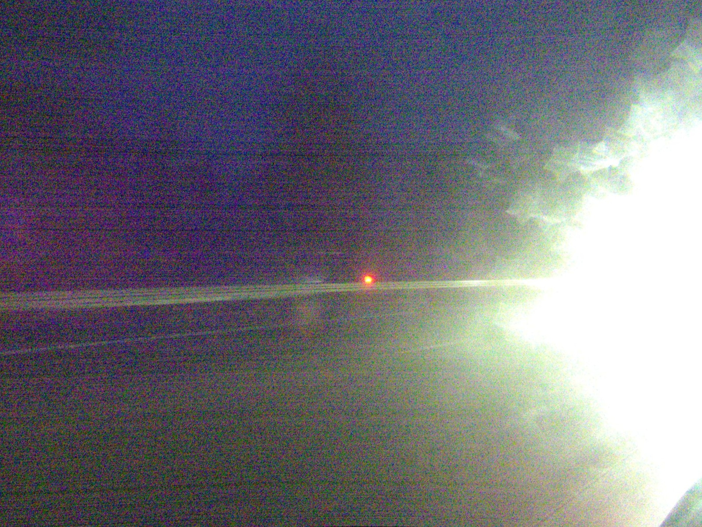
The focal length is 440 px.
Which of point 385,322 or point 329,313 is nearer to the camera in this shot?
point 385,322

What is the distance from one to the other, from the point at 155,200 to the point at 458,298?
4354cm

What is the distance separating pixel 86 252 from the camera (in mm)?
37790

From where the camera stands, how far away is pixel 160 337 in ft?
27.4

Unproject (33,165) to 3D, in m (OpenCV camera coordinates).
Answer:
(-10.22, -3.03, 14.36)

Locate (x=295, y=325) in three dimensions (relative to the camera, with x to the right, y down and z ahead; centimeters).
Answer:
(-125, 135, 993)

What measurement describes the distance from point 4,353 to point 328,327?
549 cm

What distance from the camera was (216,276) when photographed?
228ft

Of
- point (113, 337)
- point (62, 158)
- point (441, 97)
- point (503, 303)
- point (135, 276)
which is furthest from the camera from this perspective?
point (503, 303)

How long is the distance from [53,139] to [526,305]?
1560 cm

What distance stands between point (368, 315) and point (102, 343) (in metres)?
6.04

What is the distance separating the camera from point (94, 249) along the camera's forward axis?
3783 centimetres

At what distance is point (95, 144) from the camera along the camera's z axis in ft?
46.7

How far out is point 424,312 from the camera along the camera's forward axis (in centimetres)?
1223

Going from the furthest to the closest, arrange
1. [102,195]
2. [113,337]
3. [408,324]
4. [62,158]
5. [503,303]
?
1. [102,195]
2. [503,303]
3. [62,158]
4. [408,324]
5. [113,337]

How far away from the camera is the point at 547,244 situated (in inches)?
2877

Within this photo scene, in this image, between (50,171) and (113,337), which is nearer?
(113,337)

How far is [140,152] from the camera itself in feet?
52.0

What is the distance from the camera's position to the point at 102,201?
3744 cm

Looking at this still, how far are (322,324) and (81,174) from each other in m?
10.6

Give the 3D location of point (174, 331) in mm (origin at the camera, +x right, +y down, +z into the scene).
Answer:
(-3483, 1296, 8792)

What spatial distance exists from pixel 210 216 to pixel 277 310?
6132cm

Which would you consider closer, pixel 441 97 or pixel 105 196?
pixel 441 97
